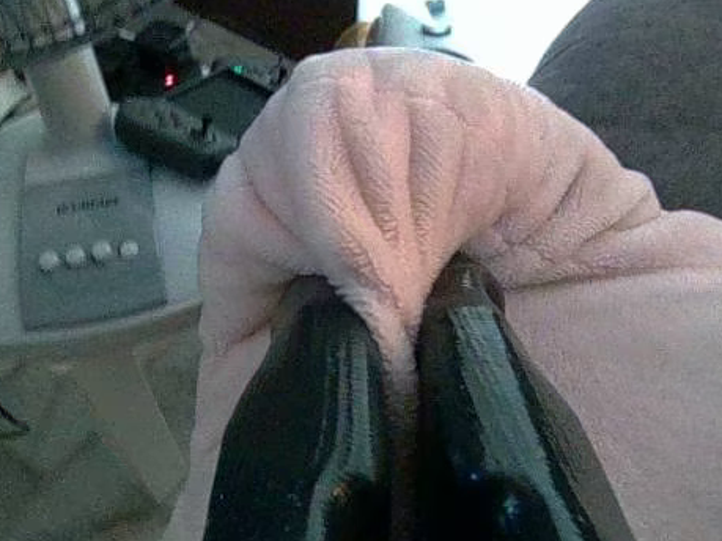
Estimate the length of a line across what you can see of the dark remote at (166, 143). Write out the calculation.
True size ≈ 5.2 cm
Endpoints: (157, 164), (184, 108)
Size in the image = √((184 - 157)² + (164 - 108)²) = 62 px
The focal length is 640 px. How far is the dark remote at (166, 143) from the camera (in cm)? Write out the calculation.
Distance from the camera = focal length · true size / size in the image = 640 · 5.2 / 62 = 53.7 cm
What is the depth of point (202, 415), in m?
0.12
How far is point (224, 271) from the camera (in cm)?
10.6
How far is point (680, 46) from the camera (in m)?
0.34
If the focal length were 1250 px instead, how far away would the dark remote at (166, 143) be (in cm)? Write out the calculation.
Distance from the camera = focal length · true size / size in the image = 1250 · 5.2 / 62 = 104.8 cm
